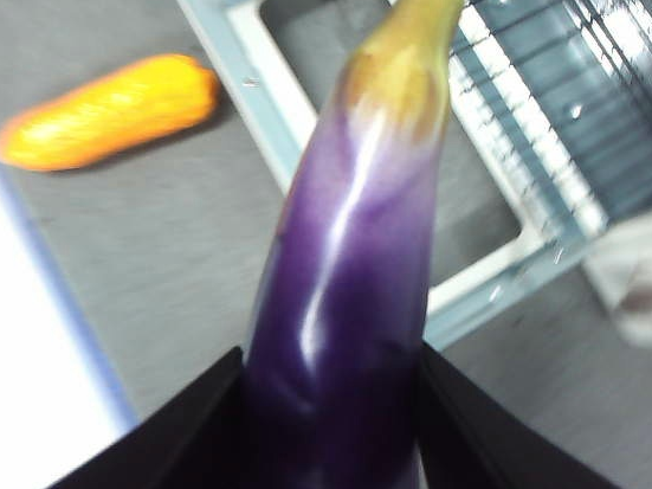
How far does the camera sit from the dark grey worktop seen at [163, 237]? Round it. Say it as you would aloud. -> fourteen inches
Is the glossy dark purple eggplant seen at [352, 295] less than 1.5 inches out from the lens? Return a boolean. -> false
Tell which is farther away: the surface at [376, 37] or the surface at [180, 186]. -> the surface at [180, 186]
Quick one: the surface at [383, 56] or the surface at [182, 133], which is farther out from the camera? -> the surface at [182, 133]
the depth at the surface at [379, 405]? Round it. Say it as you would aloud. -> four inches
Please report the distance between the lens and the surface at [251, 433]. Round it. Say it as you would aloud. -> four inches
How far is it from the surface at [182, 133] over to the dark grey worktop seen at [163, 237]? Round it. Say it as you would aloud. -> three inches
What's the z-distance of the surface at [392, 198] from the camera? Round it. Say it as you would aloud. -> four inches
